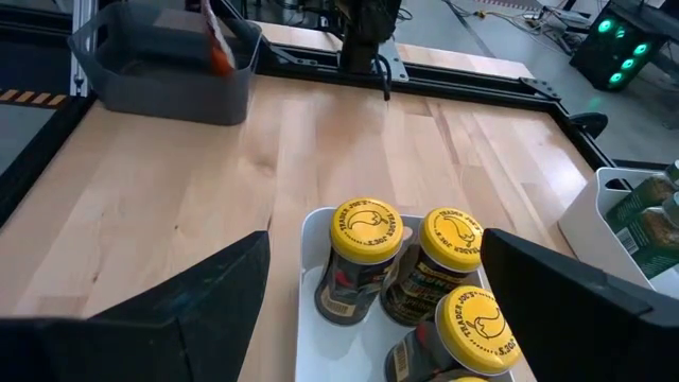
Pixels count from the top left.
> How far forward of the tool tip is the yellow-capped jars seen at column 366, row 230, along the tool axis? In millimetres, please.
108 mm
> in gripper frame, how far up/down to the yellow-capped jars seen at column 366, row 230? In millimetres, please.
49 mm down
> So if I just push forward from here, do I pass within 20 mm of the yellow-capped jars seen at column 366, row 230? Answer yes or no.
No
